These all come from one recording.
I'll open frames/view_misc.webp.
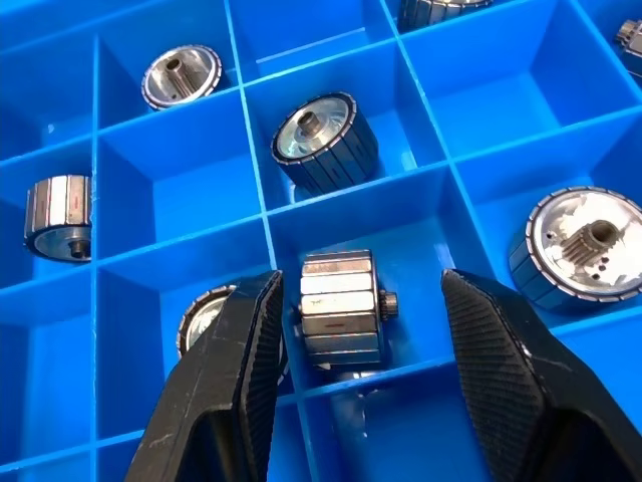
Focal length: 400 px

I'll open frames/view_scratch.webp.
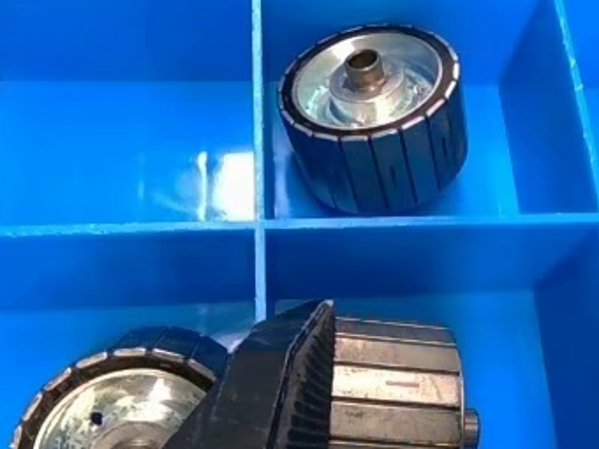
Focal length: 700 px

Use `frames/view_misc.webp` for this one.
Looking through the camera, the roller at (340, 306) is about 0.106 m away.
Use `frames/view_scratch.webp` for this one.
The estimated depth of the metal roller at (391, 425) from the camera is 0.099 m.
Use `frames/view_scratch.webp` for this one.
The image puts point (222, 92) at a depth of 0.154 m.
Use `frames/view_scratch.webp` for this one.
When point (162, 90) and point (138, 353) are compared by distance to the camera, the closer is point (138, 353).
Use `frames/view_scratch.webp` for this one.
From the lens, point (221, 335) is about 0.130 m away.
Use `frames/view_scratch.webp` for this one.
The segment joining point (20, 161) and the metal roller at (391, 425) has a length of 0.093 m.
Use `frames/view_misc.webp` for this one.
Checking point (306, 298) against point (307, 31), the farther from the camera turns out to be point (307, 31).
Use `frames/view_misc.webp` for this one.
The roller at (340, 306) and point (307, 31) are 0.133 m apart.
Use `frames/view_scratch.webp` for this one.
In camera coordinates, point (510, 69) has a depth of 0.150 m.
